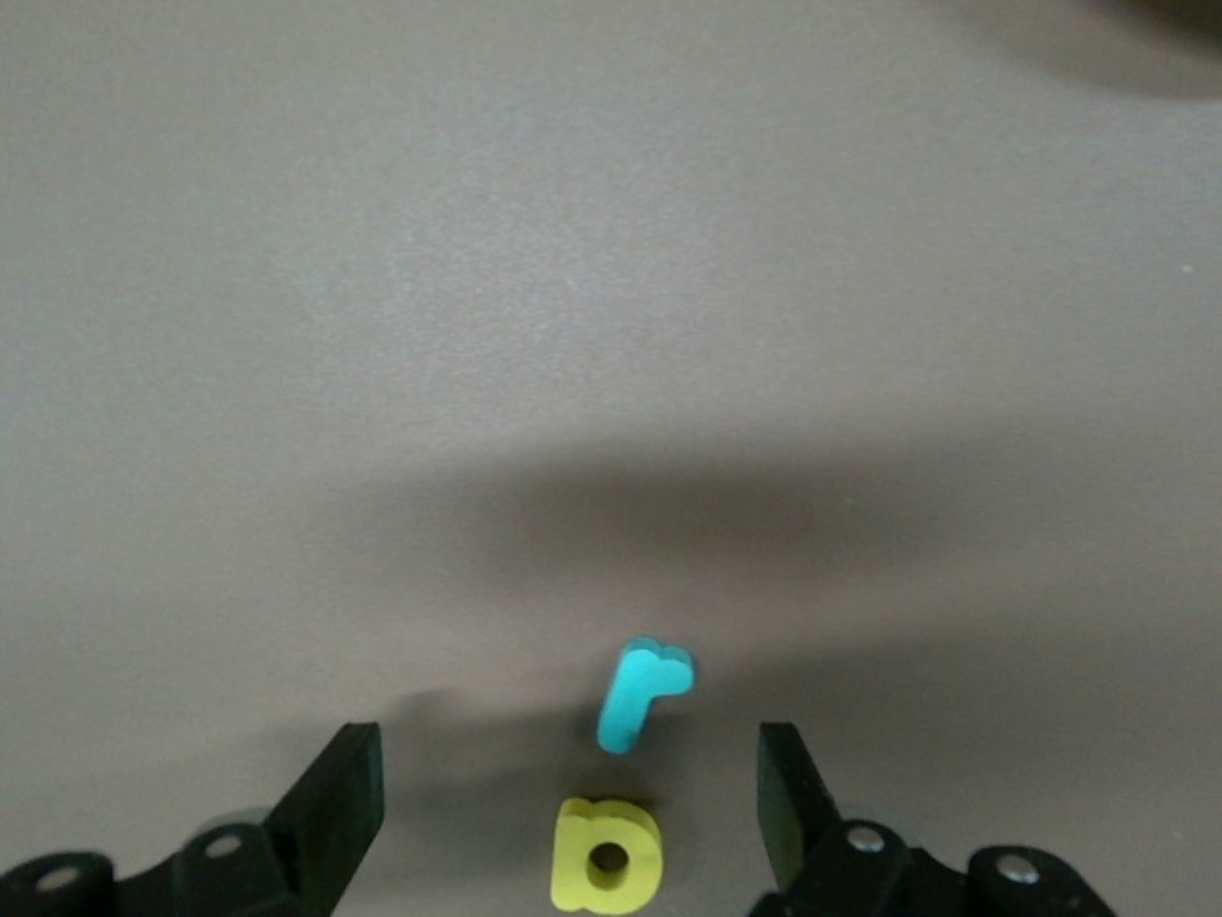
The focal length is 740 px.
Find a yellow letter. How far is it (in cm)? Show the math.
Position in the image: (587, 826)
Endpoints: (555, 855), (662, 860)
Size in pixels = sqrt((662 - 555)^2 + (860 - 855)^2) = 107 px
Actual size: about 2.5 cm
Distance = focal length * actual size / size in pixels = 740 * 2.5 / 107 = 17.3 cm
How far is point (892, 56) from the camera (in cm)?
15.7
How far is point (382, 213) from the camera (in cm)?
16.2
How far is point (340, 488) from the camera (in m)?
0.168
